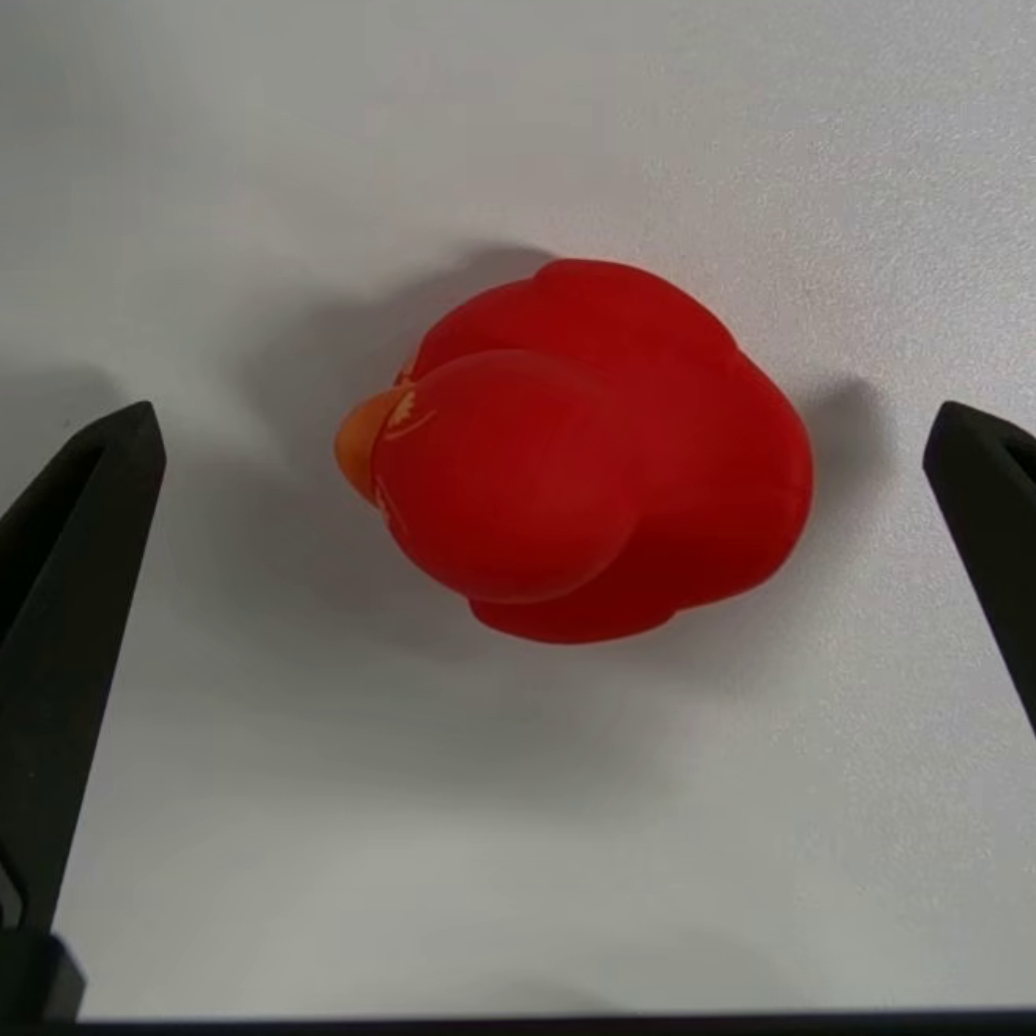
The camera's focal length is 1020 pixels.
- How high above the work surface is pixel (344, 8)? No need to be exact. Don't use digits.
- zero millimetres
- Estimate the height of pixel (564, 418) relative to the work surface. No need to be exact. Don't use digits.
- thirty-six millimetres
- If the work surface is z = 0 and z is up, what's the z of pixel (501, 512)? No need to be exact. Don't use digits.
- forty millimetres
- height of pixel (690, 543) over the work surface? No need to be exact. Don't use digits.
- twenty-six millimetres
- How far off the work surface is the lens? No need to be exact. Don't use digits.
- one hundred thirty-nine millimetres
